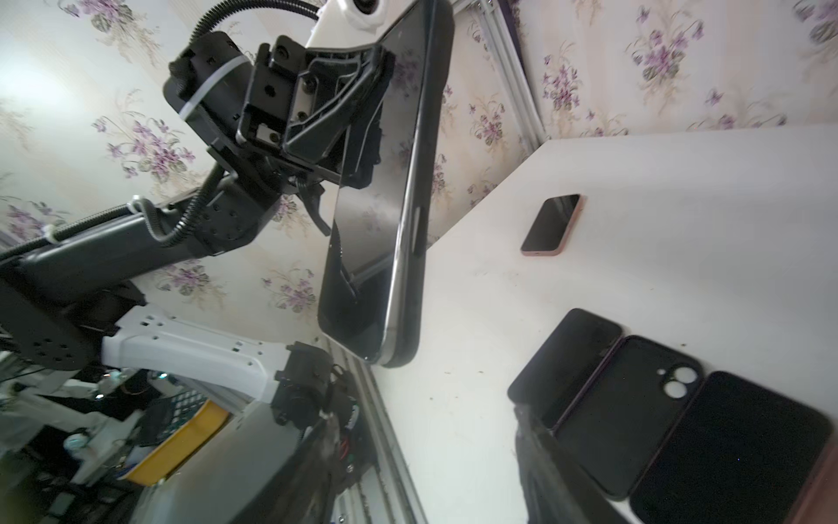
wrist-cam fingertip alignment to the black phone case at (612, 432) (centimetres; positive means right and up):
[18.3, -17.8]
end effector to the black phone case at (612, 432) axial (centimetres):
12.4
